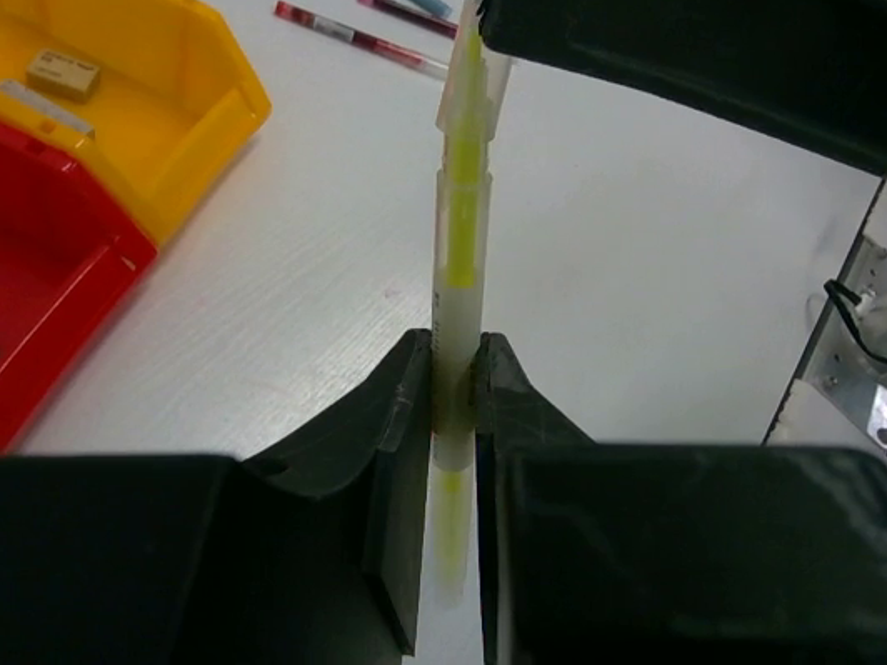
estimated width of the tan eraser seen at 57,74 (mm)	23
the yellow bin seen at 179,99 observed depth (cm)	39.4
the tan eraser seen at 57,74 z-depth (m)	0.362
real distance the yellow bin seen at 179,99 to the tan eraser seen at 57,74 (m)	0.063
